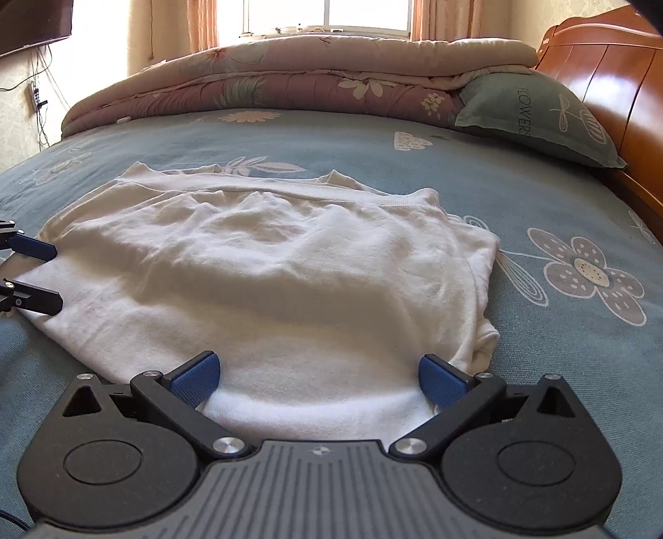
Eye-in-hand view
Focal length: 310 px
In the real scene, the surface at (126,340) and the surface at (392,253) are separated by 17 centimeters, point to point.
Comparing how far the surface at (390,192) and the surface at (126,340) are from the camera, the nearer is the surface at (126,340).
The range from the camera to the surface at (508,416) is 7 centimeters.
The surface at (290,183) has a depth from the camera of 30 centimeters.
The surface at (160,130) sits 60 centimeters from the camera.
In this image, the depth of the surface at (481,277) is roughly 18 centimeters.
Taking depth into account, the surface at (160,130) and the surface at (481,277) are 74 centimeters apart.
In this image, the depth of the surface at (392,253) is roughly 19 centimeters.
